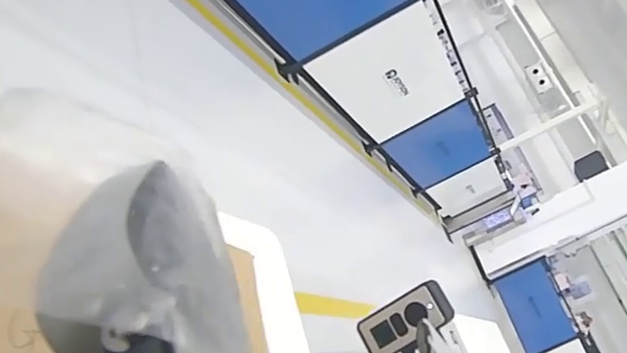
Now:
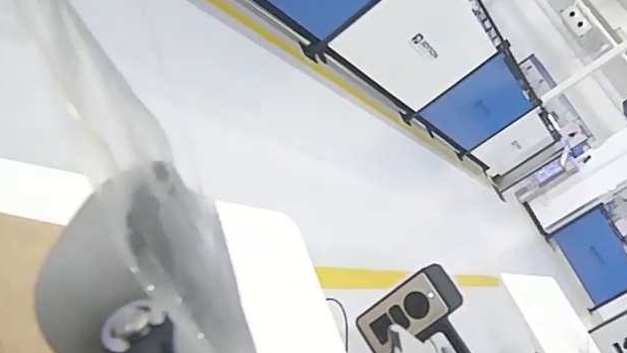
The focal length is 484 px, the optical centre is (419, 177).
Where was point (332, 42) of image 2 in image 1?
[307, 65]
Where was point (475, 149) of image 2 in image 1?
[430, 188]
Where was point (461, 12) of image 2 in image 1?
[435, 54]
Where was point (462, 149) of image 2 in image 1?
[417, 186]
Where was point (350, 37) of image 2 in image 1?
[325, 63]
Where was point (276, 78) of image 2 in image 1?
[248, 91]
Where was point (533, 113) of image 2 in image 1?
[490, 160]
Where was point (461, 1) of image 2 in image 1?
[437, 44]
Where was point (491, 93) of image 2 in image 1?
[453, 135]
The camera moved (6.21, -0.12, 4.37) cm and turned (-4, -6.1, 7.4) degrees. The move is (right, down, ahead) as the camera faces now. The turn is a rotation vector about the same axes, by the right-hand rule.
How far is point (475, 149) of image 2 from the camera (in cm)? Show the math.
Same point in image 1: (430, 188)
Lens distortion: small
Corrected for the turn = (430, 188) rotated by (4, 6.1, -7.4) degrees = (481, 149)
Shift in x = 481 - 475 = 6 px, too small to triangulate
Depth by eye: about 538.7 cm
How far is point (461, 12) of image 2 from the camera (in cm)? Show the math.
Same point in image 1: (435, 54)
Lens distortion: small
Corrected for the turn = (435, 54) rotated by (4, 6.1, -7.4) degrees = (469, 12)
Shift in x = 469 - 461 = 8 px, too small to triangulate
Depth by eye: about 341.1 cm
